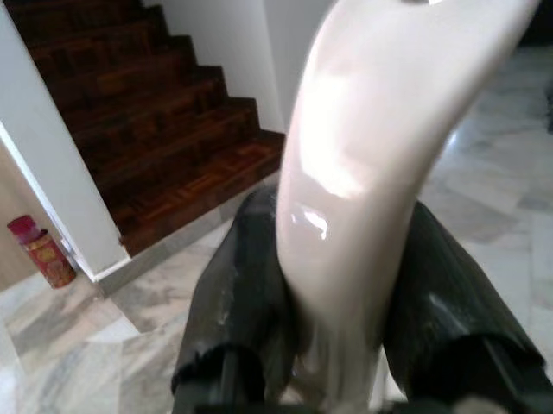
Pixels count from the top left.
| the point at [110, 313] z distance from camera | 47.2 in |
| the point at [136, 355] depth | 40.6 in |
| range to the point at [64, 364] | 41.4 in |
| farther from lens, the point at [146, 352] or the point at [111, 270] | the point at [111, 270] |
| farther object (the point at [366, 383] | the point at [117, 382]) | the point at [117, 382] |
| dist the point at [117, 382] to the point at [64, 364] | 8.4 in |
